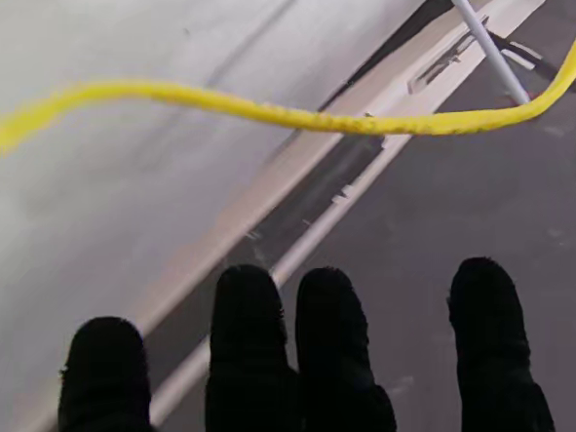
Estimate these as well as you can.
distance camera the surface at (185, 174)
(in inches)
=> 16.0 in
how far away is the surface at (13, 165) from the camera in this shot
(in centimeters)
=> 24.9 cm
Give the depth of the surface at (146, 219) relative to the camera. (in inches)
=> 15.7 in
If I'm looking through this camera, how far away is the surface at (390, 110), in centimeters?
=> 65.1 cm
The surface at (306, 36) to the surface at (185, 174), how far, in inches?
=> 5.9 in
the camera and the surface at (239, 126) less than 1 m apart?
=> yes
